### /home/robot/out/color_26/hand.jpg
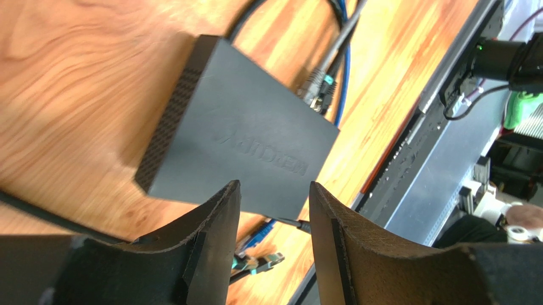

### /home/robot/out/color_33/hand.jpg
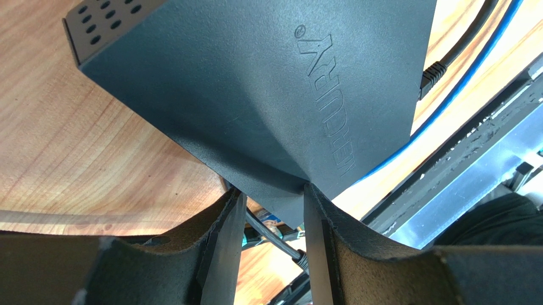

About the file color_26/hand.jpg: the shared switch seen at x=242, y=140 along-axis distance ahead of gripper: 1.9 inches
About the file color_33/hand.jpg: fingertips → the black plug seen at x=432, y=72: 4.7 inches
